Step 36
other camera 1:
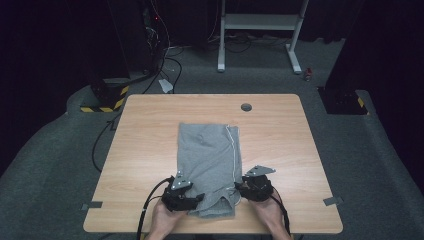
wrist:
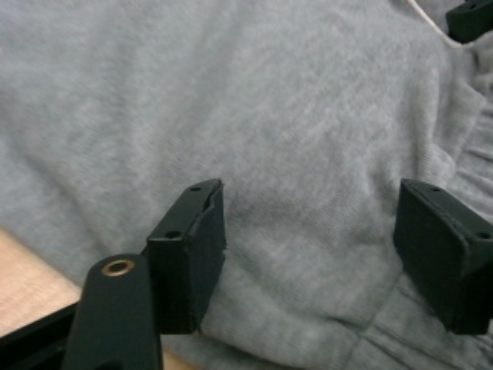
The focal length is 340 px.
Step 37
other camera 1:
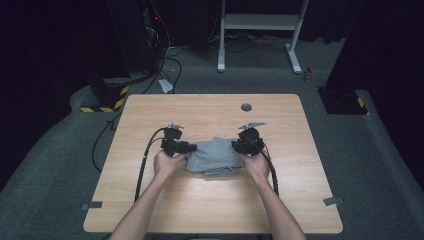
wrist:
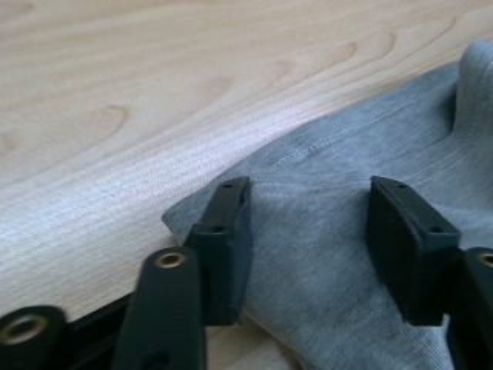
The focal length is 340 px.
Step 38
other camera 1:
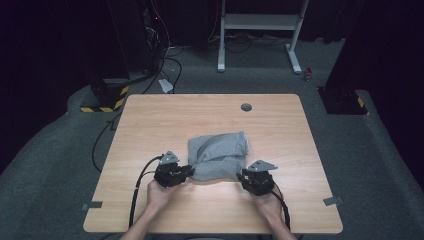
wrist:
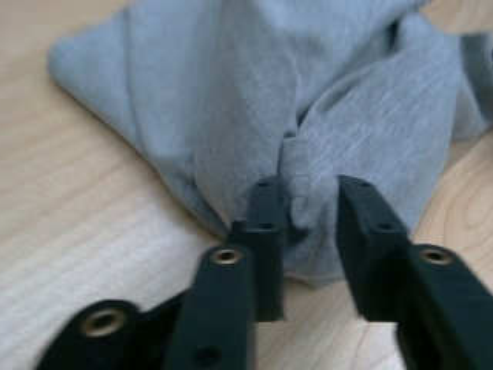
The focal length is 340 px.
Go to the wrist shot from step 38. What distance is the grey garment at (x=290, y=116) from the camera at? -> ~5.0 inches
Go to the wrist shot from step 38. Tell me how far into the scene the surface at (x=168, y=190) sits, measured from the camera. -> ~5.9 inches
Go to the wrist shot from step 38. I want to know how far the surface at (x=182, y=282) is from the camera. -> ~5.1 inches
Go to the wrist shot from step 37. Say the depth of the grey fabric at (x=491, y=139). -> ~6.1 inches
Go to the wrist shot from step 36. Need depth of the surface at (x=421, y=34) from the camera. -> ~6.4 inches
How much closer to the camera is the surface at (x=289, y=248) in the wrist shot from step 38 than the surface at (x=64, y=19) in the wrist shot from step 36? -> 2.0 inches
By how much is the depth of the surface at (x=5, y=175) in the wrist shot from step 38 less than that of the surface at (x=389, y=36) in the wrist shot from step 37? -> 2.3 inches
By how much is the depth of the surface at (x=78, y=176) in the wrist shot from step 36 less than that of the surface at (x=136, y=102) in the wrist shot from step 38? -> 2.1 inches
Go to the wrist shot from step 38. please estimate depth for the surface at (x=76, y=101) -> ~6.8 inches
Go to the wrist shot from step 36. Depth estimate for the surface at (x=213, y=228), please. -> ~3.4 inches
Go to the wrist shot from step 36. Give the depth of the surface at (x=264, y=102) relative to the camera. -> ~5.0 inches
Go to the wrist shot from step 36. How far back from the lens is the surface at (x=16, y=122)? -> ~4.7 inches
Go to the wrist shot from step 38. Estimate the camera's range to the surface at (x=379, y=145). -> ~5.4 inches
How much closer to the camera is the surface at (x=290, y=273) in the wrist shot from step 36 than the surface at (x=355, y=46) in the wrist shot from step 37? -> 3.8 inches
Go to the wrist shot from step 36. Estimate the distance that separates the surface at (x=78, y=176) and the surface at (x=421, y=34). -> ~6.6 inches
